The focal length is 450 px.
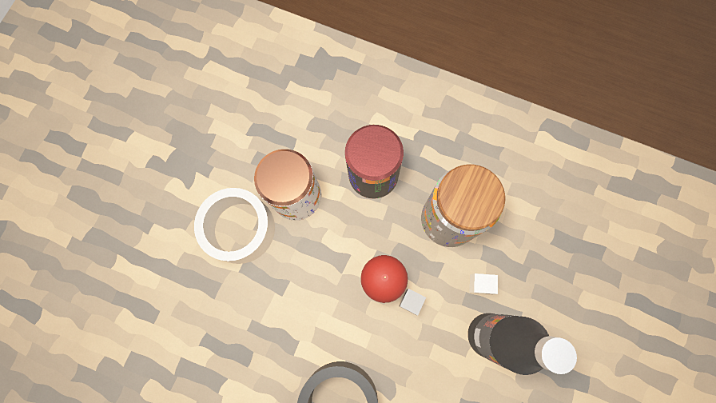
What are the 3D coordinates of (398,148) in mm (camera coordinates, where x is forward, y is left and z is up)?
(560, -50, 66)

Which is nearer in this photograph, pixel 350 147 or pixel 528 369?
pixel 528 369

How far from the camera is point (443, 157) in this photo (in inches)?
26.40

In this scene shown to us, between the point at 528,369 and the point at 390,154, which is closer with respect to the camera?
the point at 528,369

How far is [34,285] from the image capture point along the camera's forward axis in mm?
645

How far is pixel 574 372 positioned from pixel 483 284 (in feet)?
0.562

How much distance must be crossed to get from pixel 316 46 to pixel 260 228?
1.021ft

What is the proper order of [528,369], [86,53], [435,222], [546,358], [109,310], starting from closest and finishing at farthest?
[546,358] < [528,369] < [435,222] < [109,310] < [86,53]

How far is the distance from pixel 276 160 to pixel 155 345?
315mm

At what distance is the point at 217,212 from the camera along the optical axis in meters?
0.646

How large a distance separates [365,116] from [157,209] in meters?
0.341

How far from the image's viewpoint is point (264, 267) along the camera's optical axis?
0.642 metres

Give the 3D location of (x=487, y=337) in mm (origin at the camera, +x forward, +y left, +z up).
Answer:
(511, -148, -155)

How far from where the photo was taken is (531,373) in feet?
1.525

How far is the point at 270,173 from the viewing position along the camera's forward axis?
21.93 inches

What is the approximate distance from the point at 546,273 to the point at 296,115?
43.3cm

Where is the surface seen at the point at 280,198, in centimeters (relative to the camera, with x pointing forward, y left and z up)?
(55.0, 9.6, 0.3)

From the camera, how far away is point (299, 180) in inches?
21.82

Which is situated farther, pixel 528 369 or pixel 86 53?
pixel 86 53

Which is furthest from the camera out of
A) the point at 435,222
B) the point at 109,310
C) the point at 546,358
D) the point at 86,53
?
the point at 86,53

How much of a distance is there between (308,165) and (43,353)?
1.513 feet

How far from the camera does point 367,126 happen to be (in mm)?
568

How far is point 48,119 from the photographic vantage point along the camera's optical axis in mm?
701
